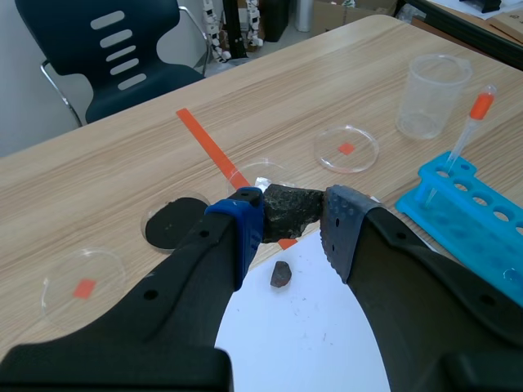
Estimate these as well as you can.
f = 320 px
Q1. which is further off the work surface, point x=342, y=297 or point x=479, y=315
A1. point x=479, y=315

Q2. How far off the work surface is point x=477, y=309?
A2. 25.0 centimeters

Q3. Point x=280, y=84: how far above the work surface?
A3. 0.0 centimeters

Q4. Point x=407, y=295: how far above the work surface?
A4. 23.2 centimeters

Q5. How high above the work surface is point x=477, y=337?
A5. 24.8 centimeters

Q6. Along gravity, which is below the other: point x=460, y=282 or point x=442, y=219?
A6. point x=442, y=219

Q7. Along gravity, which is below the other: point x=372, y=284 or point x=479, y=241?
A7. point x=479, y=241

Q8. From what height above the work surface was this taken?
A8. 32.3 centimeters

